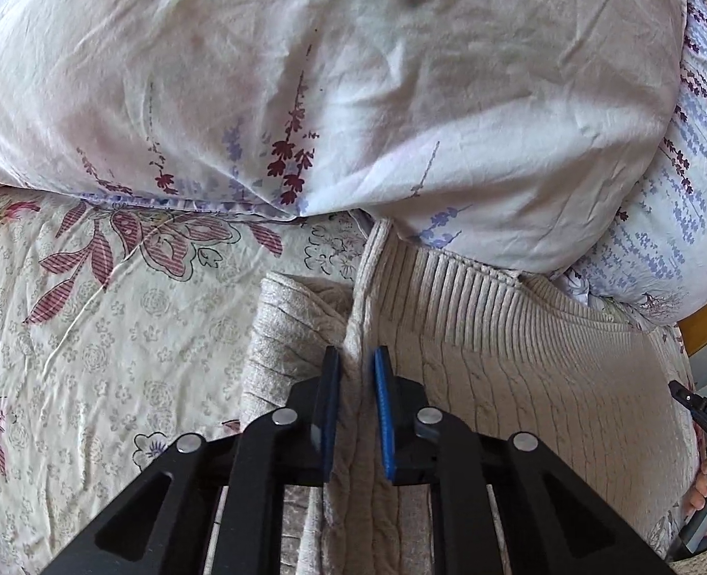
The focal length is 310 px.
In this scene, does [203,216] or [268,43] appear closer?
[268,43]

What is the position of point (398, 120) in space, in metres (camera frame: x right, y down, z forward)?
(0.017, -0.063, 0.106)

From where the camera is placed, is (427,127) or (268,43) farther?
(427,127)

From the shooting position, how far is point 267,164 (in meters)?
0.125

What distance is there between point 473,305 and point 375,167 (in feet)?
0.332

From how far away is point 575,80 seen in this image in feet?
0.292

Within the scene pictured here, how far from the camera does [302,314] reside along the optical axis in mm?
119

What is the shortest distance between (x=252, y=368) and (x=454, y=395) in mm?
95

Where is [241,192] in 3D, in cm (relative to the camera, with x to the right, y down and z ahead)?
(-5.6, -4.7, 14.5)

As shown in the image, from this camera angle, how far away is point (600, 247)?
0.722 feet

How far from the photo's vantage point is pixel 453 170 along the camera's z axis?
11.7 cm

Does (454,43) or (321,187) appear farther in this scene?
(321,187)

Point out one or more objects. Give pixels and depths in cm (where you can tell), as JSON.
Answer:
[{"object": "sleeve", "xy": [288, 315], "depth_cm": 11.8}, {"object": "beige knit sweater", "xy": [512, 381], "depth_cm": 16.0}, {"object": "pillows", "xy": [308, 75], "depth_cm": 9.2}, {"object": "bed", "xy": [79, 356]}]

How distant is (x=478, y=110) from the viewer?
0.102m

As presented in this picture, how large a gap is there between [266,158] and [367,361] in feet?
0.303

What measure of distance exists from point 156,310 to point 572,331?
0.957ft

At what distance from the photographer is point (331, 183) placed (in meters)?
0.133

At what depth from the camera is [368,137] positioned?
112mm
